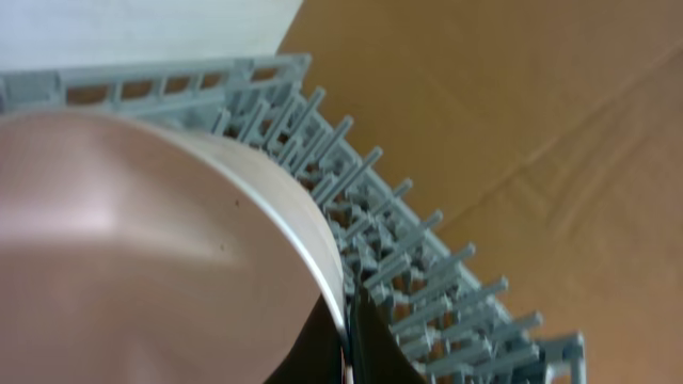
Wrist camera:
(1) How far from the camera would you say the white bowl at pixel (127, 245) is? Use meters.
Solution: 0.141 meters.
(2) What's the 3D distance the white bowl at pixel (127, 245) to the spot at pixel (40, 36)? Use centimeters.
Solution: 30.0 centimeters.
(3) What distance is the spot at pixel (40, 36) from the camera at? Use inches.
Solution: 12.3 inches.
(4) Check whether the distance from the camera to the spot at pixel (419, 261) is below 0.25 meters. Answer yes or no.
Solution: No.
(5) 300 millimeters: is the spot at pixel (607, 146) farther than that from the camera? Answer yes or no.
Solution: Yes.
